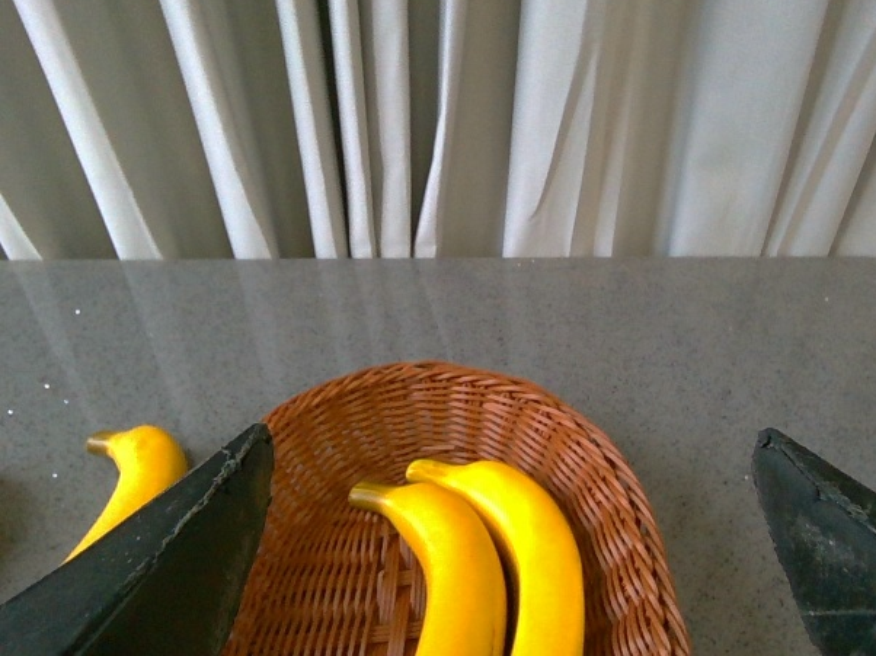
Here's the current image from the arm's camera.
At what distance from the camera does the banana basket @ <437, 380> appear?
0.382 m.
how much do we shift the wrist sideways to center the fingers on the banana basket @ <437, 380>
0.028 m left.
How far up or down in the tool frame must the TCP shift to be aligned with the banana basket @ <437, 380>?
0.160 m down.
